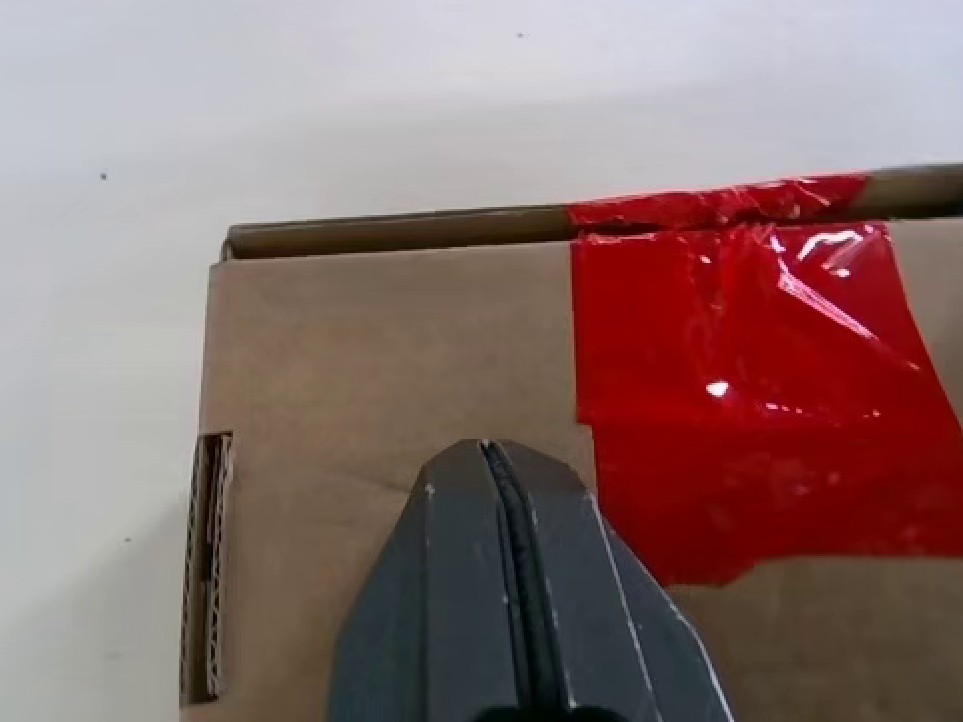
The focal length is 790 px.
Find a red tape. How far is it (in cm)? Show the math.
Location: (752, 397)
Edges: (579, 419), (935, 376)
Apparent size = sqrt((935 - 579)**2 + (419 - 376)**2) = 359 px
Actual size ~ 4.7 cm
Depth = focal length * actual size / apparent size = 790 * 4.7 / 359 = 10.3 cm
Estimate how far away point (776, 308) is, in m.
0.106
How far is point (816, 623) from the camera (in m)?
0.090
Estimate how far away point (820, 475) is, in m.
0.096
